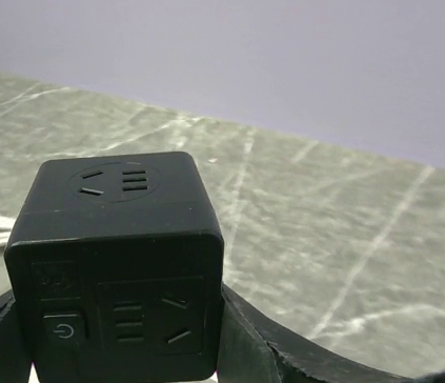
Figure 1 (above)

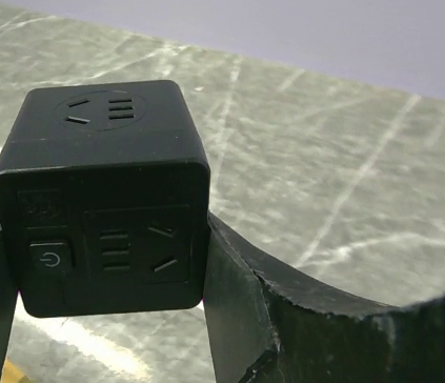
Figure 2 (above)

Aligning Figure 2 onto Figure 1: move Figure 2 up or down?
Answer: down
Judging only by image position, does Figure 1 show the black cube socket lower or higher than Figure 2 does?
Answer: lower
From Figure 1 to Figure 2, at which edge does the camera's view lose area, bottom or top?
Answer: top
